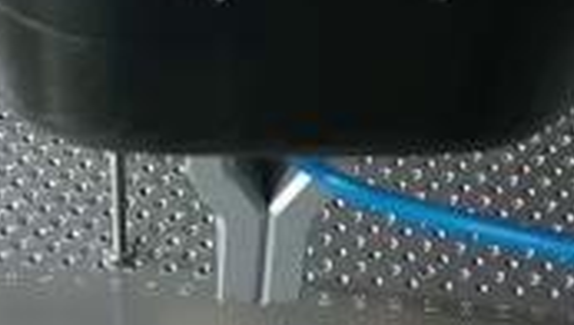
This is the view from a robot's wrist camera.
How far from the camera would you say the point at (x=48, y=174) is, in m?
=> Around 0.625 metres
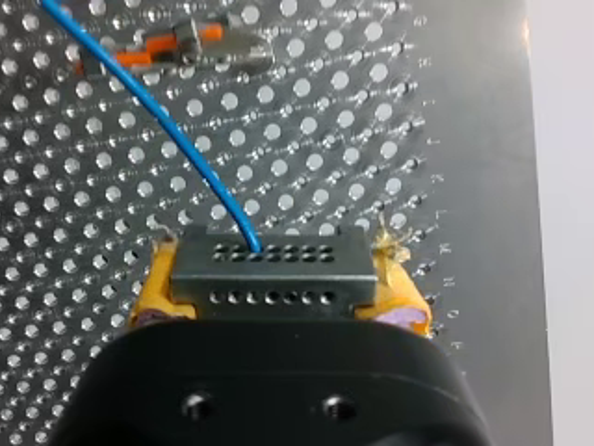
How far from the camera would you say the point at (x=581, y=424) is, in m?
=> Around 0.380 metres
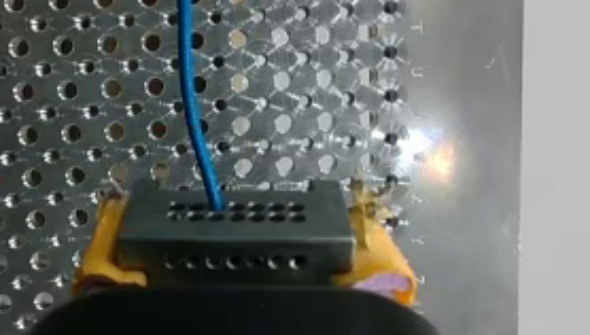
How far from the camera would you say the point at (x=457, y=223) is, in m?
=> Around 0.332 metres
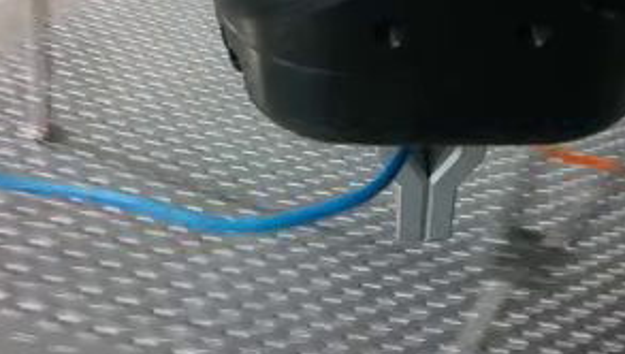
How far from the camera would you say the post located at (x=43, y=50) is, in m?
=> Around 0.401 metres
